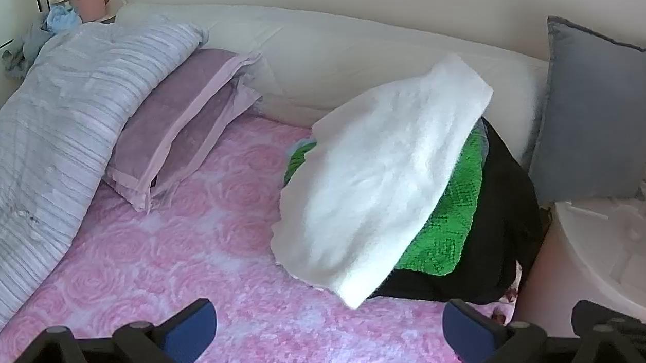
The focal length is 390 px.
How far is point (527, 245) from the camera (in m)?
0.75
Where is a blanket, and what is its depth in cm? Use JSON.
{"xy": [1, 227], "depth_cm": 62.8}
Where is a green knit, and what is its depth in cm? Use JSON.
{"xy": [435, 250], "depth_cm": 59.1}
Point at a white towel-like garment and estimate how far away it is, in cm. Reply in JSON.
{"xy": [376, 176], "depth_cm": 60.8}
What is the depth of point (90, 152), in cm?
69.1
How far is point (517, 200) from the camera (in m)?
0.74
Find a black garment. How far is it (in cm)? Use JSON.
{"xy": [507, 229], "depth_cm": 68.9}
